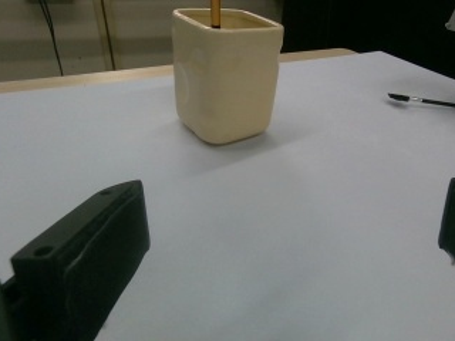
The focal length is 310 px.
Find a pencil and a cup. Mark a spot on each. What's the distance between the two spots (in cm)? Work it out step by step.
Pencil: pixel (215, 23), depth ≈ 23.9 cm
Cup: pixel (226, 66), depth ≈ 25.4 cm
Gap in the image plane ≈ 2.9 cm
Depth gap = 25.4 - 23.9 = 1.5 cm
Distance = √(gap in the image plane² + depth gap²) = √(2.9² + 1.5²) = 3.3 cm
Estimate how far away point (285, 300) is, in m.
0.183
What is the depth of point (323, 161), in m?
0.309
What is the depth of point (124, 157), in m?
0.278
